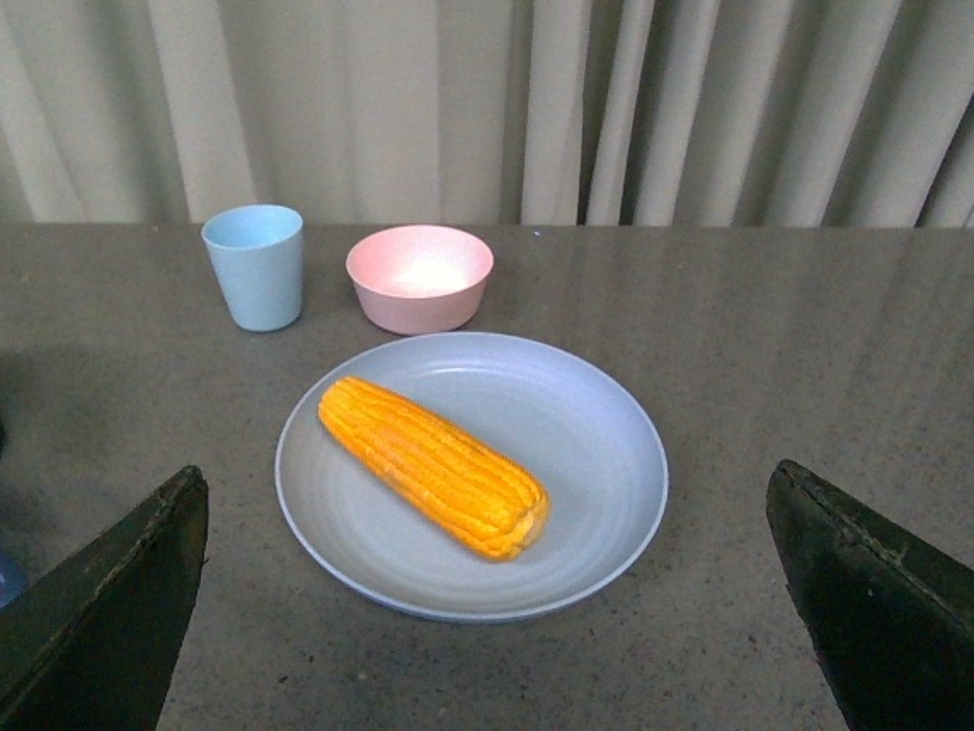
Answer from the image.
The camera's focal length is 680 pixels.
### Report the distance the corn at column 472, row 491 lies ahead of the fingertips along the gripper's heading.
about 7.4 in

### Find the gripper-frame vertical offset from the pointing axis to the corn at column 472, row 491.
down 7.0 in

